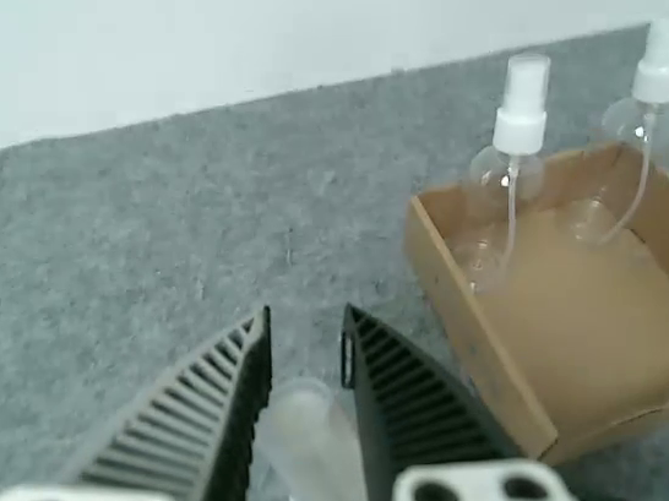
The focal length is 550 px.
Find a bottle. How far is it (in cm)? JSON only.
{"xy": [505, 179], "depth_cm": 26.9}
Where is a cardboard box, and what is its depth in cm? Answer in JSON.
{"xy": [594, 348], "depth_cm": 29.7}
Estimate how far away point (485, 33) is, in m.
0.470
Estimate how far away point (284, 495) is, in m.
0.262
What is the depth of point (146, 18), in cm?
38.8
